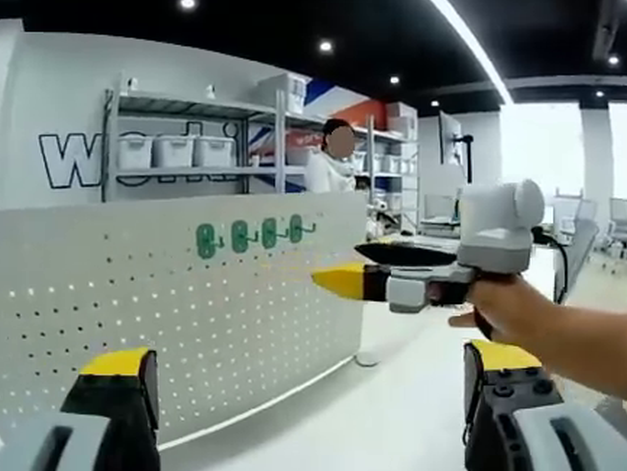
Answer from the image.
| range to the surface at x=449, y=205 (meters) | 4.0 |
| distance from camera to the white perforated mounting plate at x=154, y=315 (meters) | 0.3 |
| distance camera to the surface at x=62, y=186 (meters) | 1.9 |
